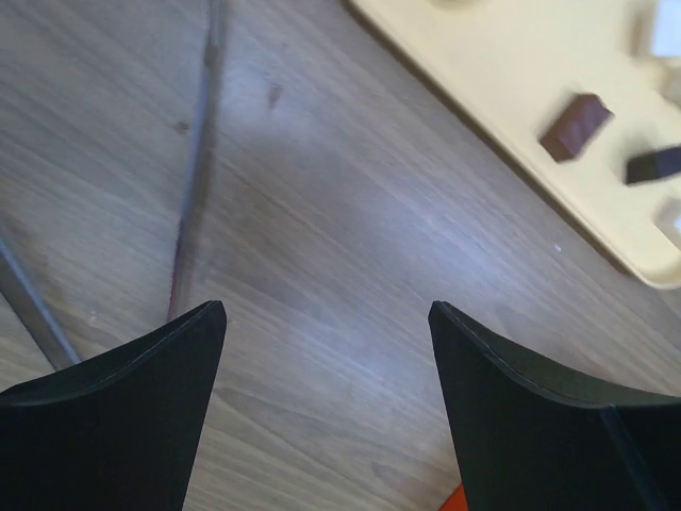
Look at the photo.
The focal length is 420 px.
### The yellow tray at <512, 59> should sit in the middle of the final image. Trimming is not allowed, only adding canvas: which side, right or left?
A: left
B: right
B

### The yellow tray at <512, 59> lands on which side, left or right, if the image is flipped top-to-bottom?
A: right
B: left
A

